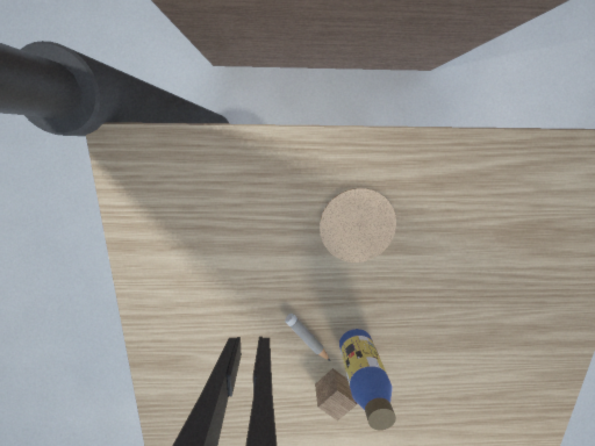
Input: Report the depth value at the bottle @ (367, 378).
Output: About 32.1 cm
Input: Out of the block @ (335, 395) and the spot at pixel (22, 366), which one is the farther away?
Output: The spot at pixel (22, 366)
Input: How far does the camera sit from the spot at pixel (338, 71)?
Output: About 92.9 cm
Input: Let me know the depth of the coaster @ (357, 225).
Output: About 35.5 cm
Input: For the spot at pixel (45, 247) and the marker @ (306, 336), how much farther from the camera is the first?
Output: About 67.3 cm
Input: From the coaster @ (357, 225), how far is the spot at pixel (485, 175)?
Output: About 17.0 cm
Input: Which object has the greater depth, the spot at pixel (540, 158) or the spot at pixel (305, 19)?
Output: The spot at pixel (305, 19)
